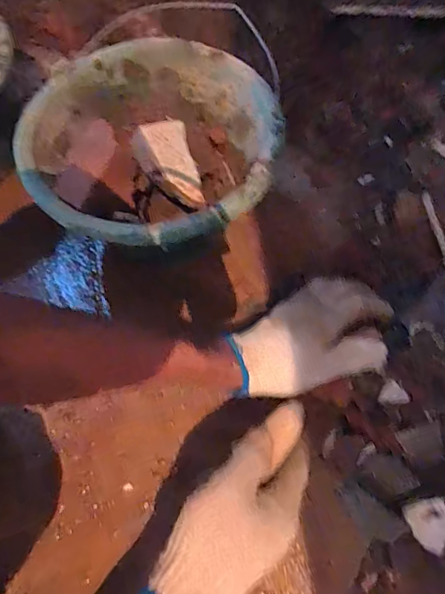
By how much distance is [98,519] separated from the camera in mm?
446

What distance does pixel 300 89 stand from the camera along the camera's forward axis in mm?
622

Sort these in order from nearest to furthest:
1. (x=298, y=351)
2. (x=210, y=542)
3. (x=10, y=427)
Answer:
1. (x=210, y=542)
2. (x=298, y=351)
3. (x=10, y=427)

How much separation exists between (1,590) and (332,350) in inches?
15.36

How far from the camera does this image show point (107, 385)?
36.3 centimetres

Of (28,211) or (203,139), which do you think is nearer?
(203,139)

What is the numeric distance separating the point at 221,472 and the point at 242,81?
410mm

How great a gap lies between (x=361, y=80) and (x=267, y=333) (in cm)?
39.9

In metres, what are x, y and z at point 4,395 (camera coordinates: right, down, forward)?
(-0.168, 0.075, 0.339)

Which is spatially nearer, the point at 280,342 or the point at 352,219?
the point at 280,342

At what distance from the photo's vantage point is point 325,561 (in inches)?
16.90

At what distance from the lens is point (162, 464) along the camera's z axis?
1.520 ft

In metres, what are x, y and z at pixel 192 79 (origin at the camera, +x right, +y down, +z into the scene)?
(-0.035, -0.258, 0.498)

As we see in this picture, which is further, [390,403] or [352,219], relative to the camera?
[352,219]

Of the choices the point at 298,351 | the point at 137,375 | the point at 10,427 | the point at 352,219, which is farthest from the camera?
the point at 352,219

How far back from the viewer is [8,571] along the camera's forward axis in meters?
0.43

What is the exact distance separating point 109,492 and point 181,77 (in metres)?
0.47

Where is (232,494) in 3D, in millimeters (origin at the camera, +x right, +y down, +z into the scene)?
(8, 147, 325)

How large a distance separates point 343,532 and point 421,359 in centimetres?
18.9

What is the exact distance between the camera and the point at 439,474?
16.74 inches

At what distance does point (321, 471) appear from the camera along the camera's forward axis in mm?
445

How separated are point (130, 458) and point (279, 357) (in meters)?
0.20

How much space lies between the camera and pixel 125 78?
0.49m
